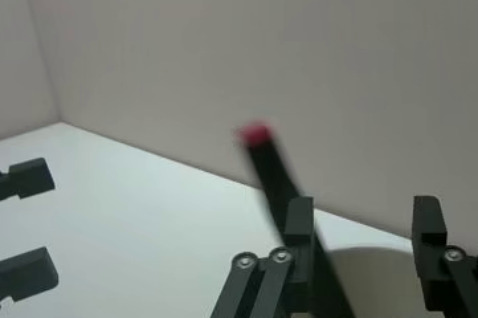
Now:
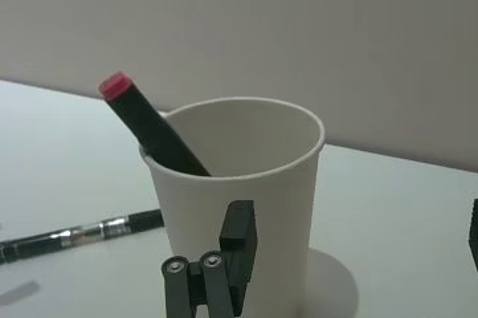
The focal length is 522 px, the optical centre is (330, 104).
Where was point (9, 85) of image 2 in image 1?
[189, 171]
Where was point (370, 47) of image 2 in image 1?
out of view
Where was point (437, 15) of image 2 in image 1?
out of view
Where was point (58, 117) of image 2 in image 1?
[221, 211]
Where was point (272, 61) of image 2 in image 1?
[442, 164]
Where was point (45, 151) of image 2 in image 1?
[198, 253]
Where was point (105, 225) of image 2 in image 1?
out of view
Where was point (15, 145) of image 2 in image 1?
[174, 242]
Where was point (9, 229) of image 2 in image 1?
out of view
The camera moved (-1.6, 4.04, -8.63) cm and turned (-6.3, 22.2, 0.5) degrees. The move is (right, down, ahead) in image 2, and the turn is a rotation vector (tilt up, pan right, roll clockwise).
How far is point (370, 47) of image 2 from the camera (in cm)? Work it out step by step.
In image 1: out of view, so can't triangulate
Estimated depth ≈ 44.0 cm
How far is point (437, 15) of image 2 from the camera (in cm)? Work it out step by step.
In image 1: out of view, so can't triangulate
Estimated depth ≈ 41.0 cm
